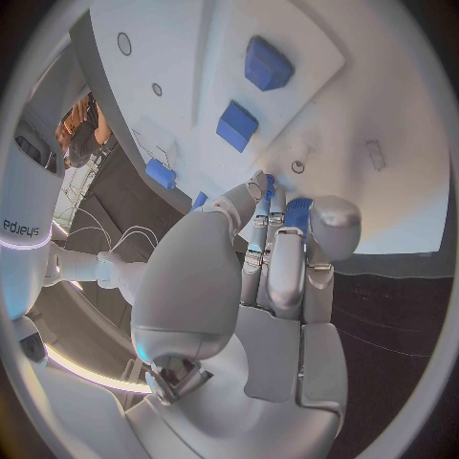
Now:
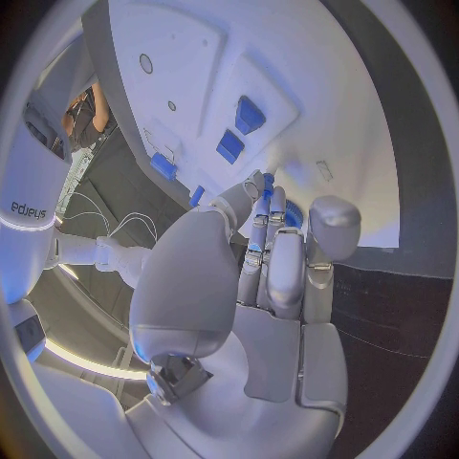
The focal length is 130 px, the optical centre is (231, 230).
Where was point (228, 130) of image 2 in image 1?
[232, 102]
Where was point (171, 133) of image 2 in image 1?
[162, 129]
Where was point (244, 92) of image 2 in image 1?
[255, 31]
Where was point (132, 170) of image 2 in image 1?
[136, 183]
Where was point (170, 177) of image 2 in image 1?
[168, 185]
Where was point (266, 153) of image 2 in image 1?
[291, 134]
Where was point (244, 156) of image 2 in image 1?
[257, 141]
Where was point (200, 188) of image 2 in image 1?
[202, 195]
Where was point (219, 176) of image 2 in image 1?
[224, 177]
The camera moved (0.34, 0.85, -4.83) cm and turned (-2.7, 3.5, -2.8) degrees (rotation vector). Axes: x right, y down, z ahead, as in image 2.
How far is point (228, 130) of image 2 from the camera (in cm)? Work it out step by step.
Match in image 1: (232, 102)
Lens distortion: too large to triangulate
Depth ≈ 11.6 cm
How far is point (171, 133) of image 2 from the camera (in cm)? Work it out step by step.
Match in image 1: (162, 129)
Lens distortion: too large to triangulate
Depth ≈ 17.8 cm
